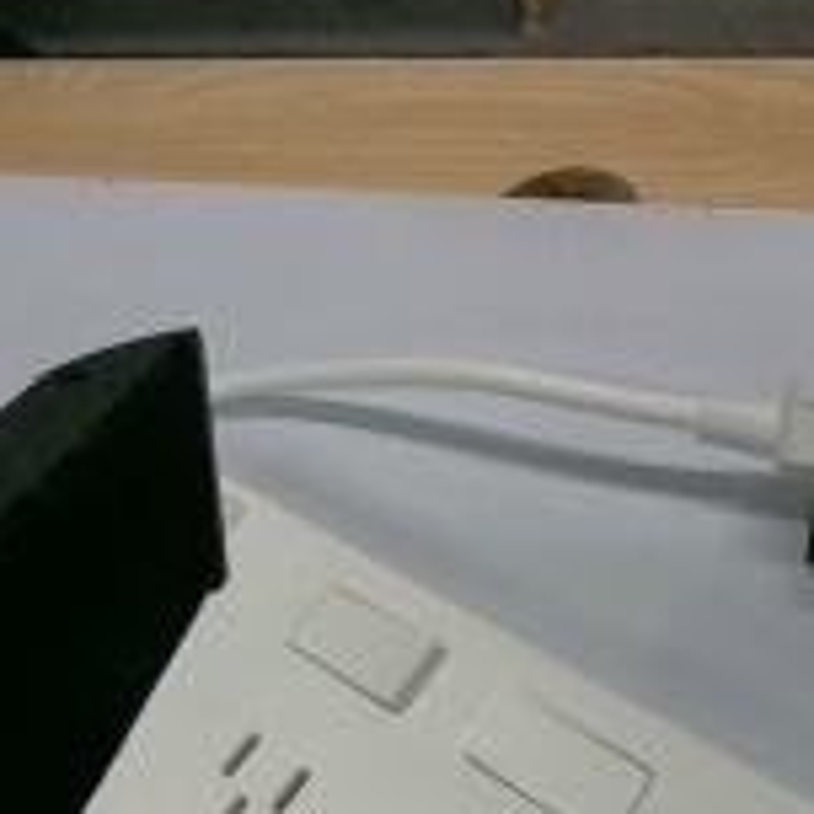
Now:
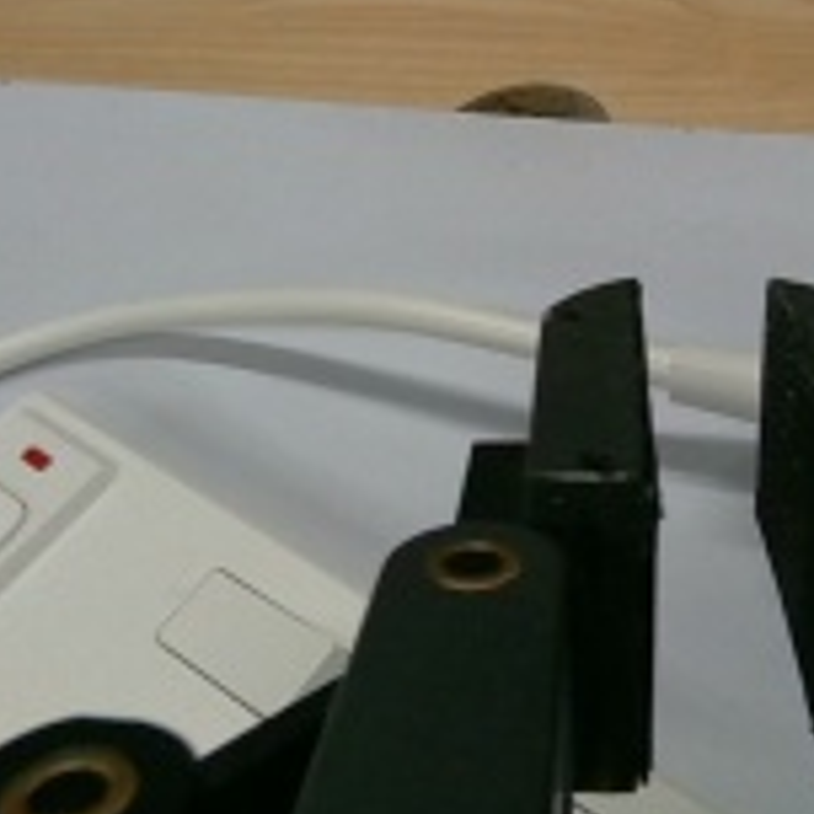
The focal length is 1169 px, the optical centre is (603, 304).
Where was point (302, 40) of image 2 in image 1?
[365, 133]
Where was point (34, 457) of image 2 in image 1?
hidden
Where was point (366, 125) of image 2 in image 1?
[429, 212]
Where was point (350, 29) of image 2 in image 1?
[407, 122]
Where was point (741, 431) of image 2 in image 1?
[759, 464]
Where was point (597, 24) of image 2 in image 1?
[625, 112]
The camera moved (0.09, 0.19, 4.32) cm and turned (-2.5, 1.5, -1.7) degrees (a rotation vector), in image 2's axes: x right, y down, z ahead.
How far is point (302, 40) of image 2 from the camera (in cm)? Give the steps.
Match in image 1: (365, 133)
Lens distortion: small
Without the rotation = (365, 133) rotated by (2.5, -1.5, 1.7) degrees = (337, 72)
Shift in x = 337 − 302 = 35 px
Pixels from centre = 337 − 603 = -266 px
Depth = (focal length × move right − pixels from centre × move ahead) / shift = (1169 × 0.09 − (-266) × 4.32) / 35 = (105.21 − (-1149.12)) / 35 = 1254.33 / 35 = 35.8 cm
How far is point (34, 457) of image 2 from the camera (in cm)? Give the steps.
Match in image 1: hidden, so can't triangulate
Depth by eye ≈ 19.7 cm
